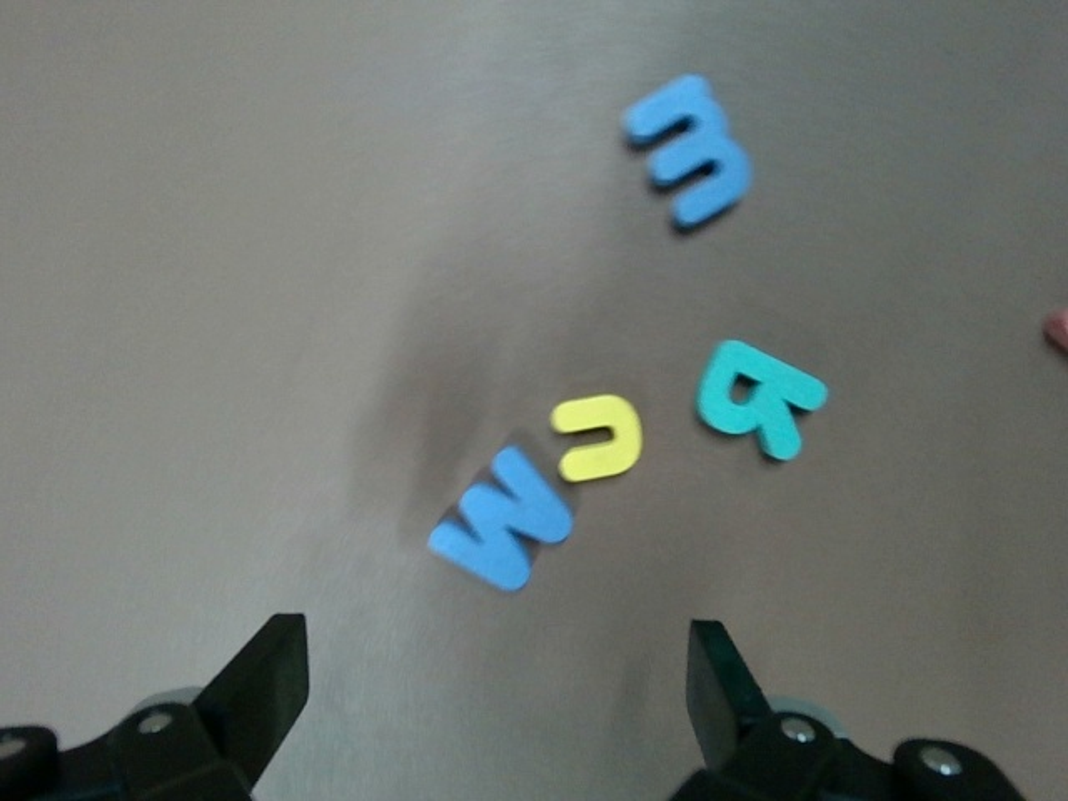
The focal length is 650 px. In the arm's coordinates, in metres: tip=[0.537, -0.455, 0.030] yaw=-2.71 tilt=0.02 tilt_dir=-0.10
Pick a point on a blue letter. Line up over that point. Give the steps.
Blue letter: at (484, 546)
Spot straight below the gripper: (508, 597)
Error right in the picture ~ -0.006 m
Error up in the picture ~ 0.018 m
Picture right, in the arm's axes = (cos(yaw), sin(yaw)) = (cos(-2.71), sin(-2.71)) = (-0.908, -0.418)
Picture up, in the arm's axes = (-sin(yaw), cos(yaw)) = (0.418, -0.908)
Move = error right * picture right + error up * picture up = -0.006 * (-0.908, -0.418) + 0.018 * (0.418, -0.908) = (0.013, -0.014) m
New position = tip + move = (0.537, -0.455) + (0.013, -0.014) = (0.550, -0.469) m
Length of the move = sqrt(0.013**2 + (-0.014)**2) = 0.019 m
Lined up already (within 0.02 m)? 0.019 < 0.02, so yes
